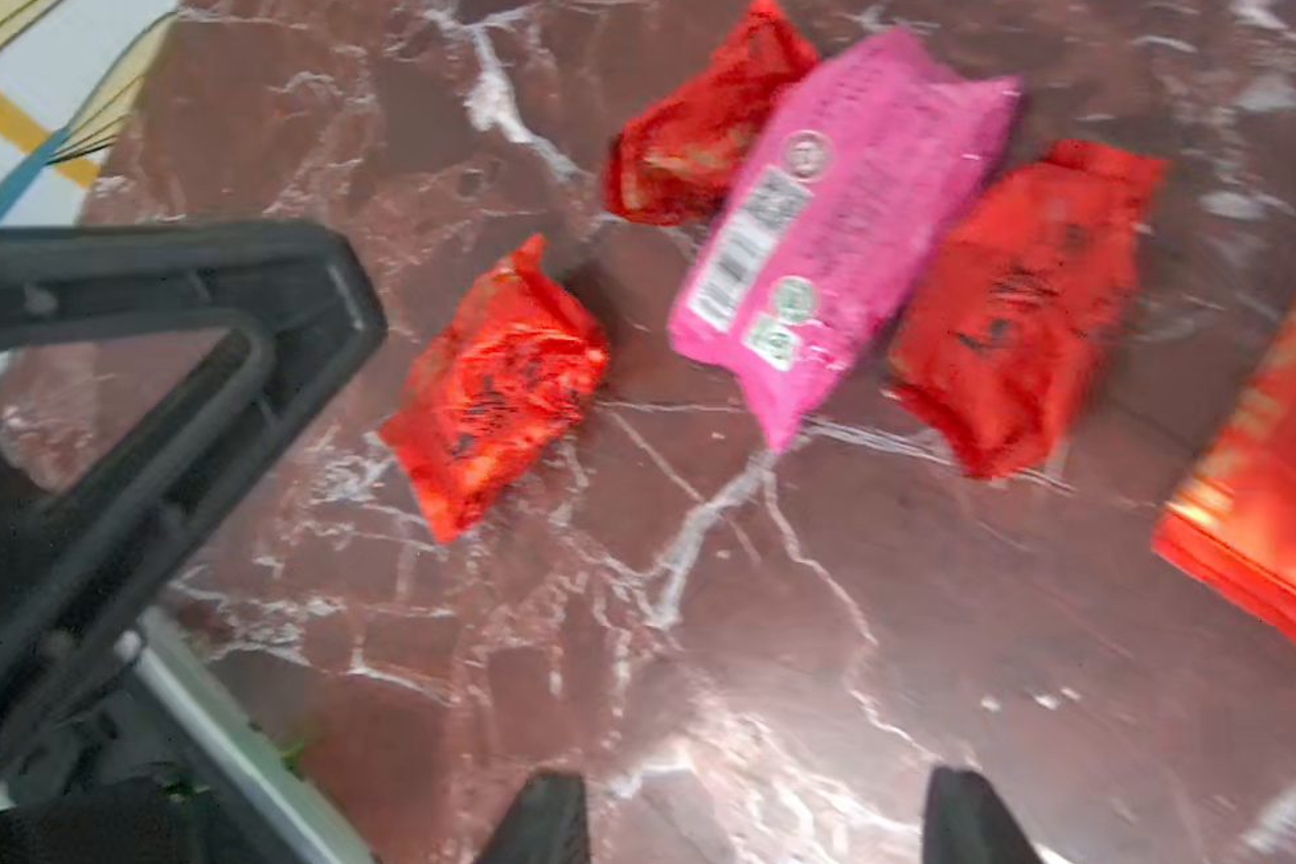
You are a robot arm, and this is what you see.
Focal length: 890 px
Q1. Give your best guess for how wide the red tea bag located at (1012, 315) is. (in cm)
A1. 5.1 centimetres

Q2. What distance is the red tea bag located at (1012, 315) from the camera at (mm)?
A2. 238 millimetres

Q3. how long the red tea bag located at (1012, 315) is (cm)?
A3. 8.6 centimetres

